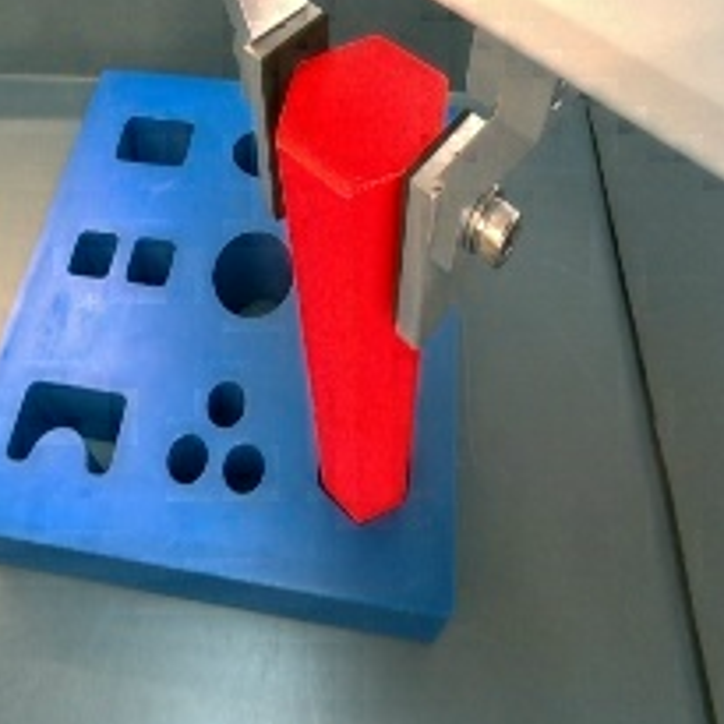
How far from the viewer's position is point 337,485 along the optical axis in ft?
0.68

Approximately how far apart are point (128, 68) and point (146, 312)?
21.5cm

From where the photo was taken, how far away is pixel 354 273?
0.389ft

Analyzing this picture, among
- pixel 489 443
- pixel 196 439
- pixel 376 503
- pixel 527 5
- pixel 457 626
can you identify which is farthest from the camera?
pixel 489 443

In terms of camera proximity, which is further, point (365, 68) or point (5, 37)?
point (5, 37)

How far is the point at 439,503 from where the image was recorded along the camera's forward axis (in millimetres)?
248

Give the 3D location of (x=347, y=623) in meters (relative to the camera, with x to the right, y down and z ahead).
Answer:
(-0.007, 0.092, 0.259)

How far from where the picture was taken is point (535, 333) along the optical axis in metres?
0.34

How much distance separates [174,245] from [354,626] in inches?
6.90

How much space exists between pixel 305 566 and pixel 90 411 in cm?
12.9

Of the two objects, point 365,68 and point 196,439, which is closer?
point 365,68

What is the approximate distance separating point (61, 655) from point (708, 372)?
345mm

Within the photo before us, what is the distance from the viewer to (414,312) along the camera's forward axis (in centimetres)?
12.9

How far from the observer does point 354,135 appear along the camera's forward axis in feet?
0.37

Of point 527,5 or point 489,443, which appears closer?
point 527,5

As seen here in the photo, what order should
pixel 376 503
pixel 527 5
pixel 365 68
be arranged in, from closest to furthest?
pixel 527 5 → pixel 365 68 → pixel 376 503

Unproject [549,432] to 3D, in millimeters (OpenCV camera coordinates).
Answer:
(105, 30, 318)

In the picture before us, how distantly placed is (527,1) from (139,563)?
219mm

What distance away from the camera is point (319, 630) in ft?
0.88

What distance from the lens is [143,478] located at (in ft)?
0.80

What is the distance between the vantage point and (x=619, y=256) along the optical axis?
370 mm

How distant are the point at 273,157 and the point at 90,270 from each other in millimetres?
214

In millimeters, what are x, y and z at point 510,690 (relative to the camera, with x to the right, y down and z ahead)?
(70, 117, 265)
